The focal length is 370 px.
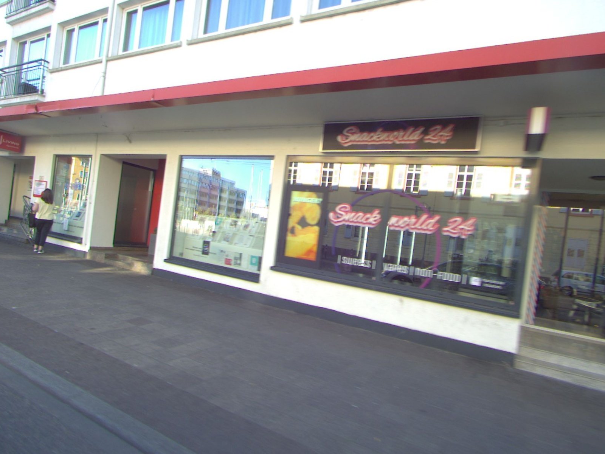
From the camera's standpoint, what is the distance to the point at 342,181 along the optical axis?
31570 millimetres

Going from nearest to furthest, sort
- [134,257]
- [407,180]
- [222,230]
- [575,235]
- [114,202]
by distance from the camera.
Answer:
1. [222,230]
2. [134,257]
3. [114,202]
4. [575,235]
5. [407,180]

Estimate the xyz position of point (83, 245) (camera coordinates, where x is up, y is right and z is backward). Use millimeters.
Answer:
(-501, -6078, -10003)

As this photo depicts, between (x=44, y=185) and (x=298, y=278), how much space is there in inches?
362

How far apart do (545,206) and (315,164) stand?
433cm

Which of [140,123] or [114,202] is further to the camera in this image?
[114,202]

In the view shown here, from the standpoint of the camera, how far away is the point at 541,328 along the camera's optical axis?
276 inches

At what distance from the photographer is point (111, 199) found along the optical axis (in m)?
10.3

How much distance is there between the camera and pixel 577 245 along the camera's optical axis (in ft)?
37.4

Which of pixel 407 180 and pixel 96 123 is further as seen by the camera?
pixel 407 180

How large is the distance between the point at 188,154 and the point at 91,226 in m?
3.86

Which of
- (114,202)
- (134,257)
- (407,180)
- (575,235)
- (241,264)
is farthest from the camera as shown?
(407,180)

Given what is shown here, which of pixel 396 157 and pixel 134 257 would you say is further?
pixel 134 257

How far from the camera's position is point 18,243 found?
11.3 metres

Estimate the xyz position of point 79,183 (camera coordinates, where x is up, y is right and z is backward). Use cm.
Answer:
(121, -642, -1042)

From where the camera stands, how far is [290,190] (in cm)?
703

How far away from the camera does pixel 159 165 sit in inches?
456

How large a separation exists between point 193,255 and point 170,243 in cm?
60

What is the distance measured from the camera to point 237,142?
25.3 ft

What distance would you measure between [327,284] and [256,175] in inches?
386

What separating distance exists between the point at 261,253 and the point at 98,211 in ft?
17.6

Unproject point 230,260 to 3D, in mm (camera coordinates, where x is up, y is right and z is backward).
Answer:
(-713, -1588, -8098)

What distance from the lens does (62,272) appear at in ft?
25.1
